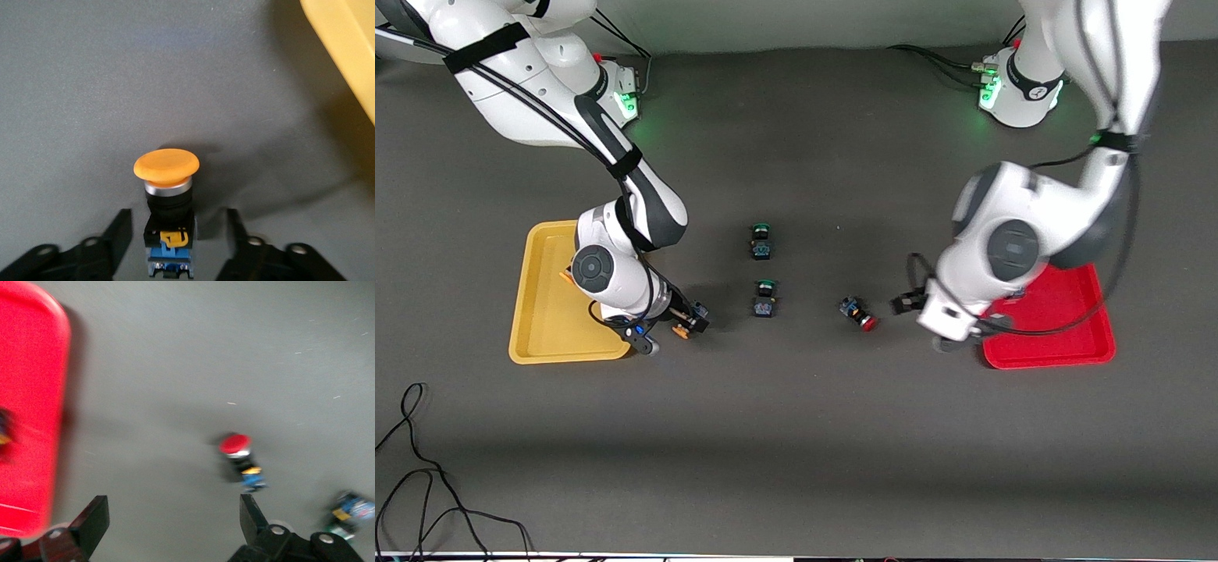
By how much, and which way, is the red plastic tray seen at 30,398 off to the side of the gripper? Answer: Looks like 19.7 cm to the left.
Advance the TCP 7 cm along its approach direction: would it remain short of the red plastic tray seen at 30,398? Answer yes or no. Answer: yes
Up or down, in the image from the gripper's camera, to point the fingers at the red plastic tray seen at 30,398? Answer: Move up in the image.
